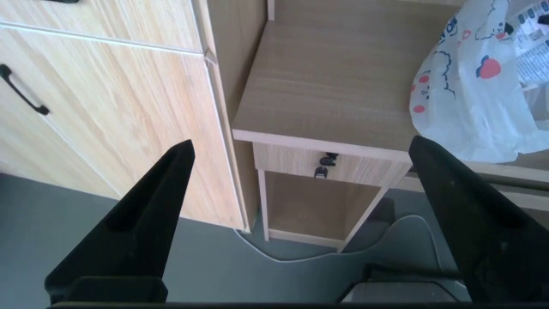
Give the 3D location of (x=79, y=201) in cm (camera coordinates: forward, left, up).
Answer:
(120.8, 81.4, -17.3)

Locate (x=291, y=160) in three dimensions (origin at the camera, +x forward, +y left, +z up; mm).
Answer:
(541, -37, 0)

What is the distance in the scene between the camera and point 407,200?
3.884 feet

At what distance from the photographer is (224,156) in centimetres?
63.4

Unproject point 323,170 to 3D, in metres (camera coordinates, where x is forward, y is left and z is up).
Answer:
(0.528, -0.096, -0.019)

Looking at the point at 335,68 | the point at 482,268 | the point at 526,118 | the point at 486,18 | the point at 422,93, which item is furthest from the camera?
the point at 335,68

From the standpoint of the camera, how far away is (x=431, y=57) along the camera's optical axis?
520mm

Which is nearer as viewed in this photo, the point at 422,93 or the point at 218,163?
the point at 422,93

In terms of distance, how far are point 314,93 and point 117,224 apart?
0.479 m

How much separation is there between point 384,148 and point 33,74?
2.147 ft

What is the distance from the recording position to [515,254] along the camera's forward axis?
0.073 m

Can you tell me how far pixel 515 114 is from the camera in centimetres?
36.5

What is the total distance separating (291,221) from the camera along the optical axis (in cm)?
101.6

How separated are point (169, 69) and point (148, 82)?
0.060 meters

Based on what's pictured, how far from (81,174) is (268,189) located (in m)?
0.649

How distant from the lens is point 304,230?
3.290 ft

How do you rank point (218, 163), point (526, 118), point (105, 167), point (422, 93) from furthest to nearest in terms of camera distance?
1. point (105, 167)
2. point (218, 163)
3. point (422, 93)
4. point (526, 118)

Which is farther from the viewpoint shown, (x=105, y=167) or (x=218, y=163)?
(x=105, y=167)

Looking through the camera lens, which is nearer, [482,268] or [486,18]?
[482,268]

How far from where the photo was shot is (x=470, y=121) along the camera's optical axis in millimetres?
406

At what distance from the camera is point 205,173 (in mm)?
725

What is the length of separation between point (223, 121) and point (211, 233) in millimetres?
696

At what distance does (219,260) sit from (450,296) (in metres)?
0.825
